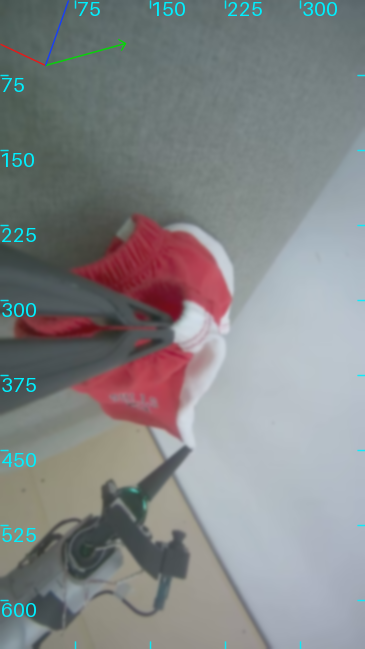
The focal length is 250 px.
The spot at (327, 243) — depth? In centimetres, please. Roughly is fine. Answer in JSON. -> {"answer_cm": 42}
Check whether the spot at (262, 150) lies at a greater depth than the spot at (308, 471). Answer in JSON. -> {"answer": false}
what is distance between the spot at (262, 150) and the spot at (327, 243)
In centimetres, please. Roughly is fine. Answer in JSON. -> {"answer_cm": 31}
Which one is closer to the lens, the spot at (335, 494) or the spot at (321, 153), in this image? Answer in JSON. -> {"answer": "spot at (321, 153)"}
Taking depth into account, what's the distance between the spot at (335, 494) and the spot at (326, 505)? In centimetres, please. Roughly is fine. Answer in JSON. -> {"answer_cm": 5}
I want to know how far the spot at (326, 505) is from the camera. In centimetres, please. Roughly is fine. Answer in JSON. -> {"answer_cm": 58}
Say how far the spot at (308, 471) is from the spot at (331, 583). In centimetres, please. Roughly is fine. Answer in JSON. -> {"answer_cm": 27}
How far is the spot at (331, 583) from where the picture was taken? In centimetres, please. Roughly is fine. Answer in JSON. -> {"answer_cm": 55}
